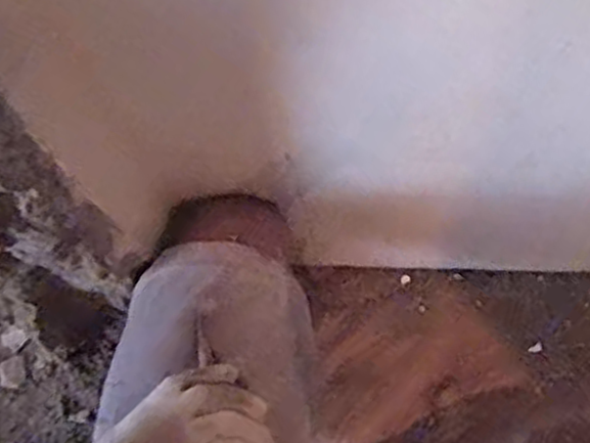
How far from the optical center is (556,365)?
0.886 meters

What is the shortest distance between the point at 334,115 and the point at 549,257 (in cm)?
39.6

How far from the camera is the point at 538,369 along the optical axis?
887mm

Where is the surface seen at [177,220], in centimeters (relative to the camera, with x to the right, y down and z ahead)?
(-11.2, 0.0, 74.9)

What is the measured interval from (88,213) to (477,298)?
0.515m

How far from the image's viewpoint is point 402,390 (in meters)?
0.895

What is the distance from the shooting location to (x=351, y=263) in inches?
36.12

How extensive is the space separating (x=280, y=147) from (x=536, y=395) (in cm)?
45.0

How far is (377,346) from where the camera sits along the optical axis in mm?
917

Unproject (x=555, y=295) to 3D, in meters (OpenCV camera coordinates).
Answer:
(0.320, 0.090, 0.912)

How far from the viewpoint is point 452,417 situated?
0.875 metres

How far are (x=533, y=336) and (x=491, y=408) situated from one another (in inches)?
4.02

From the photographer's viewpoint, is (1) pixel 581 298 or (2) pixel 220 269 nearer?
(2) pixel 220 269

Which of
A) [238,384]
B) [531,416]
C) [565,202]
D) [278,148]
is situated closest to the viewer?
[238,384]

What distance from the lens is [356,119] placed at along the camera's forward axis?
2.025ft

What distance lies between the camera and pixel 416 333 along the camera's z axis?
3.025 ft

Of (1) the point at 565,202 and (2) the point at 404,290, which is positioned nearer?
(1) the point at 565,202

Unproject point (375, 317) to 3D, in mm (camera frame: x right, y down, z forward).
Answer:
(100, 118, 929)

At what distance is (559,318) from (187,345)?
18.72 inches

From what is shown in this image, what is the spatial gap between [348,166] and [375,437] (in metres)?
0.356

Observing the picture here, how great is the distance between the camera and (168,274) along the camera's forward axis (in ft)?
2.243

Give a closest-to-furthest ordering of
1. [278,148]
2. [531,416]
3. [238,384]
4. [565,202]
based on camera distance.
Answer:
[238,384]
[278,148]
[565,202]
[531,416]
